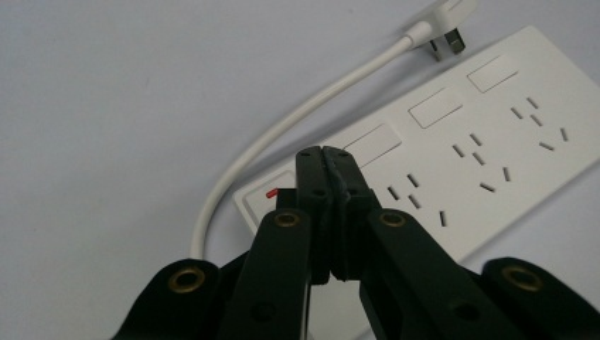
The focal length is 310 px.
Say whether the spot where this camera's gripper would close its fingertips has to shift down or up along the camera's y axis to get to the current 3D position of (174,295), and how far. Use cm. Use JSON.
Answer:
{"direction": "down", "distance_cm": 1.6}

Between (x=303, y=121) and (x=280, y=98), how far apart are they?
2.2cm

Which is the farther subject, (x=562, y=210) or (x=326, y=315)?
(x=562, y=210)

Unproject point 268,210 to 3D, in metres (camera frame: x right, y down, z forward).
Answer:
(-0.015, 0.020, 0.147)

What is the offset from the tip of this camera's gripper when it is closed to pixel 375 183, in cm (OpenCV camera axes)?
(2.8, 0.0, 4.2)

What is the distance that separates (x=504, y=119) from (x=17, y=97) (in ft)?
0.970

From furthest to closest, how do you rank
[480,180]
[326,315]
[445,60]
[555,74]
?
[445,60]
[555,74]
[480,180]
[326,315]

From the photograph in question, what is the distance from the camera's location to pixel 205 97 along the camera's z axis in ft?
0.649

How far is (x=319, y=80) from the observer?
0.668ft

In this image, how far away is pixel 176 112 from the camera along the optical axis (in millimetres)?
194

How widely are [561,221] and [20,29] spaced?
370 millimetres

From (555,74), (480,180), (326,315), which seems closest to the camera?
(326,315)

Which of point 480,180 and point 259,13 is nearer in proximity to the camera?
point 480,180

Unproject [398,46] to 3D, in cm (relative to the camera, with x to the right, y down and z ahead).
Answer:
(5.9, -7.3, 18.0)

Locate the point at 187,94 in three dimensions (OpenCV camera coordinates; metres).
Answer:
(-0.072, -0.049, 0.198)

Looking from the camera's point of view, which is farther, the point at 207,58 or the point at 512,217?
the point at 207,58

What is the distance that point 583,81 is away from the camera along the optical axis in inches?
6.90

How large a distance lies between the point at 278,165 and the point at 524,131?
138 mm

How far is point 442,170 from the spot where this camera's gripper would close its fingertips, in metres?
0.078

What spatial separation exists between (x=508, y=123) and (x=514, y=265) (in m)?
0.135

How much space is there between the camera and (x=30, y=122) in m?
0.190

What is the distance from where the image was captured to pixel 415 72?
0.677ft

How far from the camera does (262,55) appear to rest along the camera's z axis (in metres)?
0.209

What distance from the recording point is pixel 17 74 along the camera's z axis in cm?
20.0

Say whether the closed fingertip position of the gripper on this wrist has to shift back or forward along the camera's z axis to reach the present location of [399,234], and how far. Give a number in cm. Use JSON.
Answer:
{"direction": "back", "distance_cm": 4.3}

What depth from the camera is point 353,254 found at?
0.079m

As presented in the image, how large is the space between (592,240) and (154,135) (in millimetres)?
263
